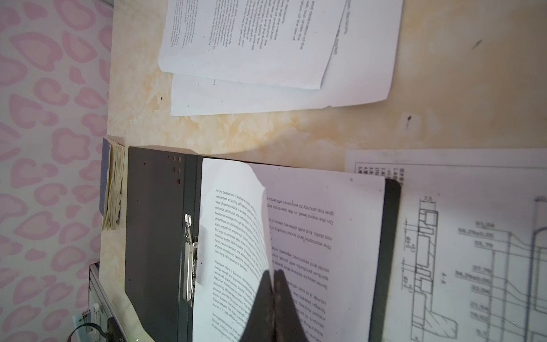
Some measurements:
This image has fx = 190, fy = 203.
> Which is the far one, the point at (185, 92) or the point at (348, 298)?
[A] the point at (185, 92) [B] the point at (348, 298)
[A]
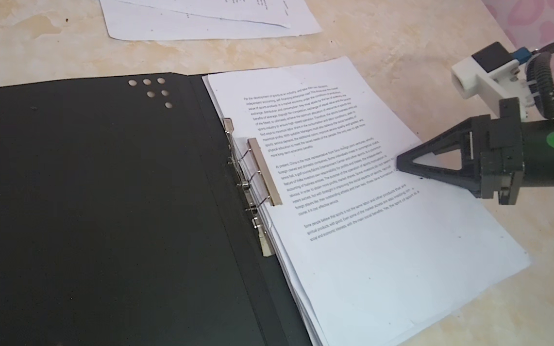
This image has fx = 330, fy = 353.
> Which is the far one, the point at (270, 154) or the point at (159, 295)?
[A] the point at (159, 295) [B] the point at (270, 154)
[B]
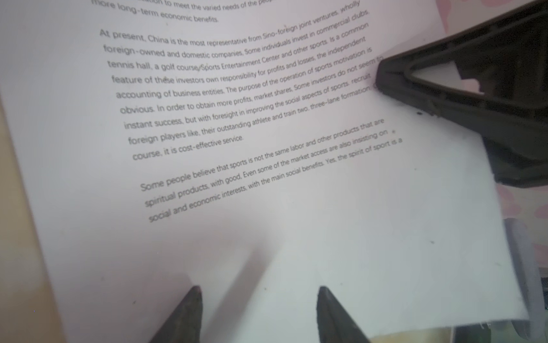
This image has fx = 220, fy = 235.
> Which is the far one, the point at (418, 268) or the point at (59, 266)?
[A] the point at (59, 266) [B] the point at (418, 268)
[B]
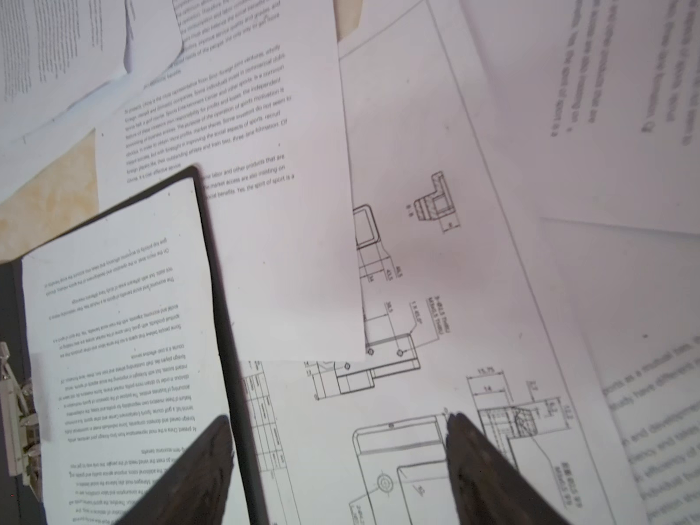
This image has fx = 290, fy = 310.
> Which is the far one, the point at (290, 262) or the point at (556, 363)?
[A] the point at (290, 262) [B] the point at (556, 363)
[A]
